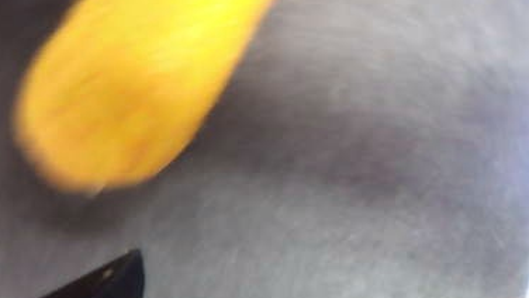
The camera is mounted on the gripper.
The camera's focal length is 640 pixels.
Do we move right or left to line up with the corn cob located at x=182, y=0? Left.
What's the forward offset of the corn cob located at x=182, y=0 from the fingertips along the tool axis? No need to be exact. 5 centimeters.
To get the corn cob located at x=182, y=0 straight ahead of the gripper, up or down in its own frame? Up.
